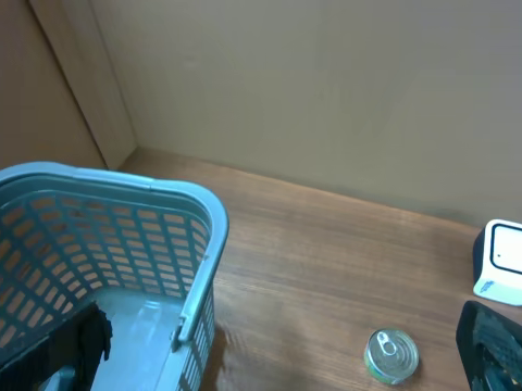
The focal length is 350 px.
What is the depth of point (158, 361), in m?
0.52
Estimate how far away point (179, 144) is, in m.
0.86
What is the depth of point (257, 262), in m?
0.67
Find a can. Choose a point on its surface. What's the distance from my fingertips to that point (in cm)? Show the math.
Where the fingertips would meet: pixel (278, 320), depth ≈ 9.5 cm
Can: pixel (392, 354), depth ≈ 52.2 cm
Ahead = object depth − fingertip depth = 52.2 − 9.5 = 42.7 cm
Right of the fingertips ≈ 16.5 cm
Down from the fingertips ≈ 20.2 cm
Total distance = √(ahead² + right² + down²) = √(42.7² + 16.5² + 20.2²) = 50.0 cm
